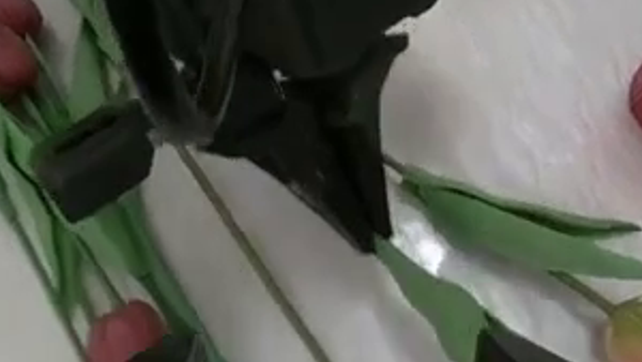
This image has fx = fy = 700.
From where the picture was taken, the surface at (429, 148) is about 0.33 m away.
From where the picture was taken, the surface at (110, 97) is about 0.34 m away.
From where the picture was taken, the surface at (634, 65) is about 0.34 m away.
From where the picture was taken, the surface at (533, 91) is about 0.34 m away.
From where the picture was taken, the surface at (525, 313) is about 0.30 m away.
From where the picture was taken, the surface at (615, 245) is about 0.31 m away.
